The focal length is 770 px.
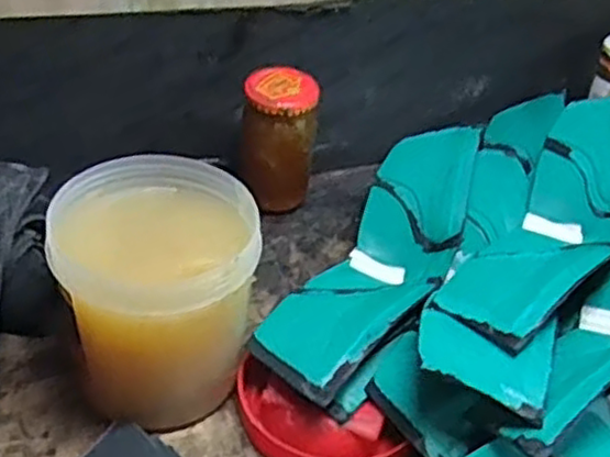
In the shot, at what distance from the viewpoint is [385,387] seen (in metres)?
0.485

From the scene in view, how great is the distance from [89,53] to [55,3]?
0.161 feet

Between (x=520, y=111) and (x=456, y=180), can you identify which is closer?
(x=456, y=180)

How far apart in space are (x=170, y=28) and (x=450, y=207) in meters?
0.272

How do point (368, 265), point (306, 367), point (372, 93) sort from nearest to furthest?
point (306, 367) < point (368, 265) < point (372, 93)

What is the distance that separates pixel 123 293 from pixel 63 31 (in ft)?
0.975

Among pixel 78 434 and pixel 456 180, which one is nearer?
pixel 78 434

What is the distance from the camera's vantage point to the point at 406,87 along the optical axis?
753 millimetres

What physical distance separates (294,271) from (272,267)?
18 millimetres

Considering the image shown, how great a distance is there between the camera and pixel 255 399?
1.607 feet

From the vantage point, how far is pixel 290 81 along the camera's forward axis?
621mm

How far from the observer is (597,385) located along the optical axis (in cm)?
42.2

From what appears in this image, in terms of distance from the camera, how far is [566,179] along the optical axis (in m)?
0.593

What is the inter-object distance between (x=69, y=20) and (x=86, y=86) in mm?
57

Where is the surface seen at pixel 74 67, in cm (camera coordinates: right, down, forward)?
(-18.9, -13.2, 63.1)

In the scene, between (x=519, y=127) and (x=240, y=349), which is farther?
(x=519, y=127)

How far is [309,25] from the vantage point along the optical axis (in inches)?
26.30

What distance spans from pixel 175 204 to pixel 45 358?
0.145 m

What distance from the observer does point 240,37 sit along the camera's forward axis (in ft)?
2.148

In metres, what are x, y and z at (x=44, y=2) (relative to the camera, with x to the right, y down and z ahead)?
(-0.200, -0.173, 0.591)

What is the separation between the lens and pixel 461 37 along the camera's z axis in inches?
29.13

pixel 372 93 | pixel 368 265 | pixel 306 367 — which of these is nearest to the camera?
pixel 306 367

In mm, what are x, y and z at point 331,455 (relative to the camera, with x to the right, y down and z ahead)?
(16, 137, 465)
